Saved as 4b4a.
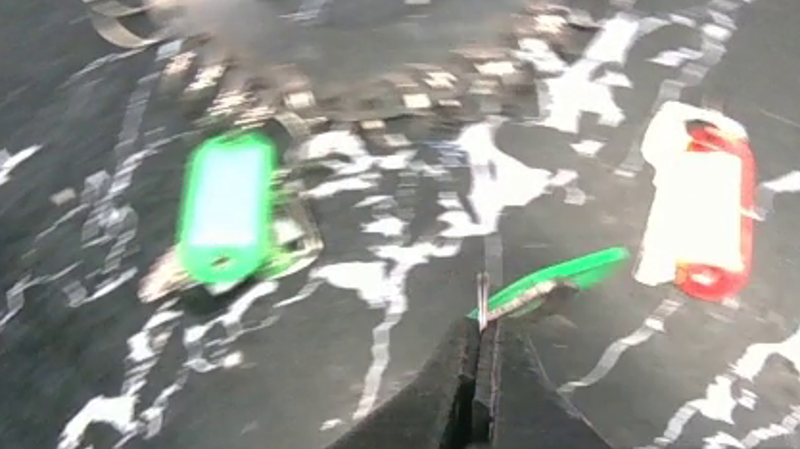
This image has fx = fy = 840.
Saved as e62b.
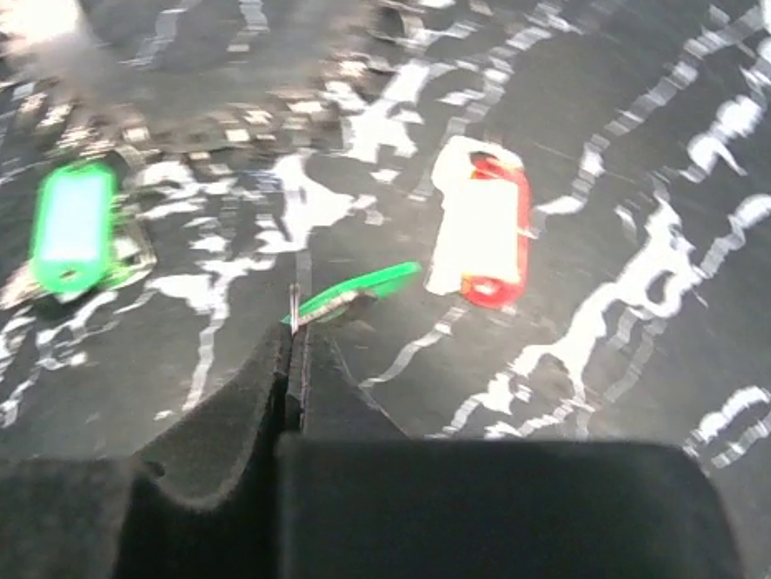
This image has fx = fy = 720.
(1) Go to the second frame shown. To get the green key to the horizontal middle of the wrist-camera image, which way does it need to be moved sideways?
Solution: right
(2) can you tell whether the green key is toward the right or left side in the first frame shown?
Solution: left
